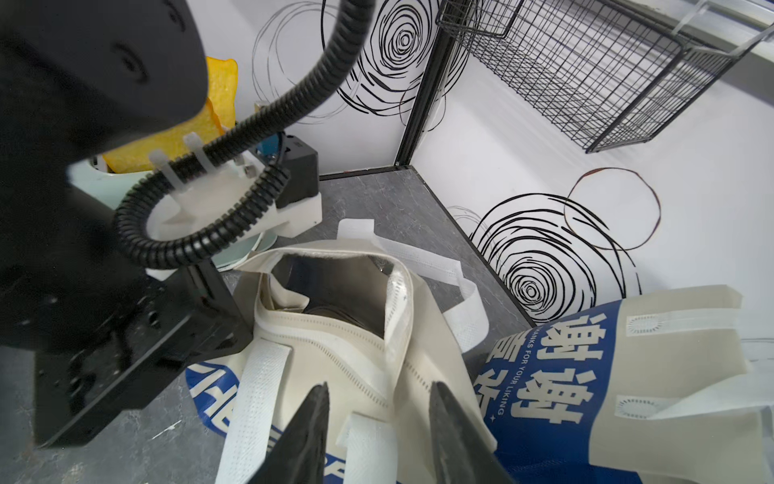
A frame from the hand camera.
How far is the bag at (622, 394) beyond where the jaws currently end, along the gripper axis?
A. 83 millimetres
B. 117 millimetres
A.
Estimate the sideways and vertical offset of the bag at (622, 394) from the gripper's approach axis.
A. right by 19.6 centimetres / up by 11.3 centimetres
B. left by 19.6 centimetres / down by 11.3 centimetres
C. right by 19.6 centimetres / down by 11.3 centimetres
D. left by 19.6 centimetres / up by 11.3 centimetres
C.
